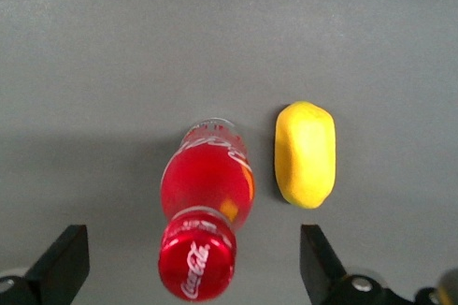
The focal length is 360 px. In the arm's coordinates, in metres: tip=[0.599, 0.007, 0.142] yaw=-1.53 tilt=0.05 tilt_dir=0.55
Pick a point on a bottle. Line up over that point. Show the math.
Bottle: at (207, 182)
Spot straight below the gripper: (190, 231)
Error right in the picture ≈ 0.007 m
Error up in the picture ≈ 0.017 m
Picture right, in the arm's axes = (cos(yaw), sin(yaw)) = (cos(-1.53), sin(-1.53)) = (0.041, -0.999)
Picture up, in the arm's axes = (-sin(yaw), cos(yaw)) = (0.999, 0.041)
Move = error right * picture right + error up * picture up = 0.007 * (0.041, -0.999) + 0.017 * (0.999, 0.041) = (0.017, -0.006) m
Target = tip + move = (0.599, 0.007) + (0.017, -0.006) = (0.616, 0.001) m
Distance to move = sqrt(0.017^2 + (-0.006)^2) = 0.018 m
Already lined up (within 0.02 m)? 0.018 < 0.02, so yes
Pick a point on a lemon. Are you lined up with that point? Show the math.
Lemon: at (305, 128)
Spot straight below the gripper: (190, 231)
Error right in the picture ≈ 0.073 m
Error up in the picture ≈ 0.027 m
Picture right, in the arm's axes = (cos(yaw), sin(yaw)) = (cos(-1.53), sin(-1.53)) = (0.041, -0.999)
Picture up, in the arm's axes = (-sin(yaw), cos(yaw)) = (0.999, 0.041)
Move = error right * picture right + error up * picture up = 0.073 * (0.041, -0.999) + 0.027 * (0.999, 0.041) = (0.030, -0.072) m
Target = tip + move = (0.599, 0.007) + (0.030, -0.072) = (0.629, -0.065) m
Distance to move = sqrt(0.030^2 + (-0.072)^2) = 0.078 m
Lined up (within 0.02 m)? 0.078 >= 0.02, so no
